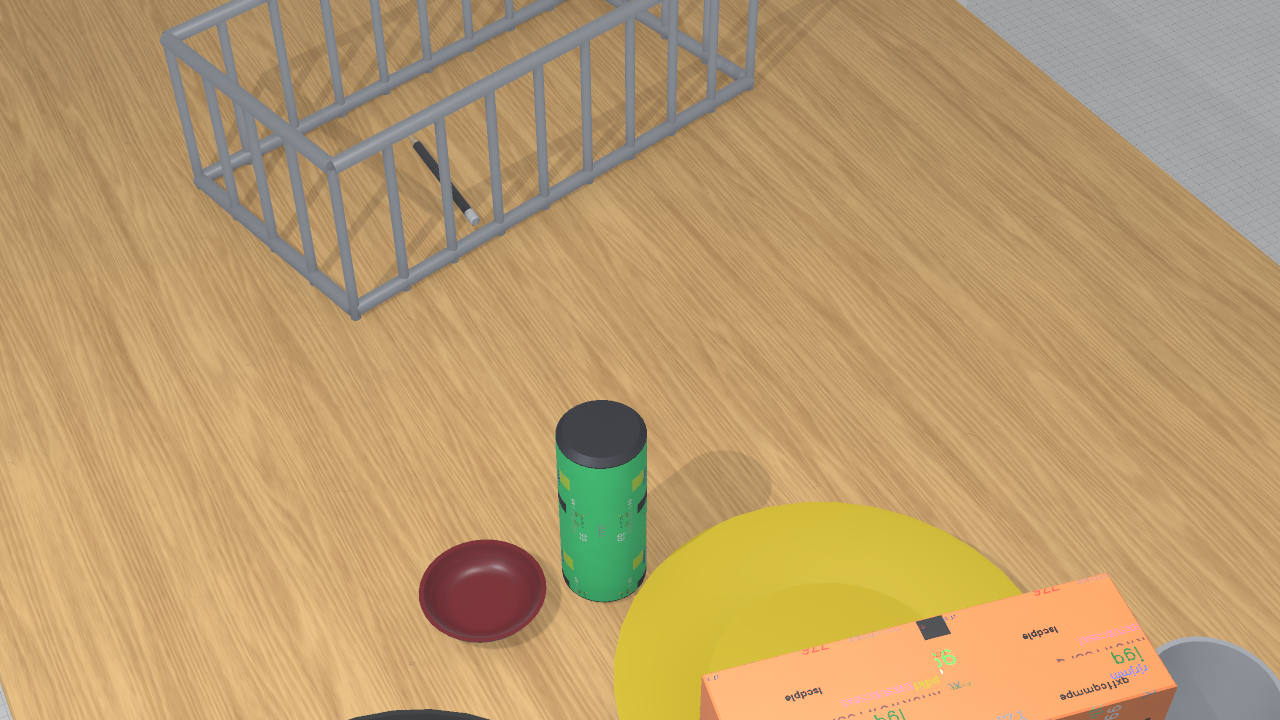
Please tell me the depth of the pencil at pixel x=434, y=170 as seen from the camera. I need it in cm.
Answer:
134.2
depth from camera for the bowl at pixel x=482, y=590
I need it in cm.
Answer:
105.6
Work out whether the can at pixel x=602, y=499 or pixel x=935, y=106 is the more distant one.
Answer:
pixel x=935, y=106
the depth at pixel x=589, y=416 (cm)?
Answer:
98.3
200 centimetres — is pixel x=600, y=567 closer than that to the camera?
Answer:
yes
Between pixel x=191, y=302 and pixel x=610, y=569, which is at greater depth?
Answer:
pixel x=191, y=302
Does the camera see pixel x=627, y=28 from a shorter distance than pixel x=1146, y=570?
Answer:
no
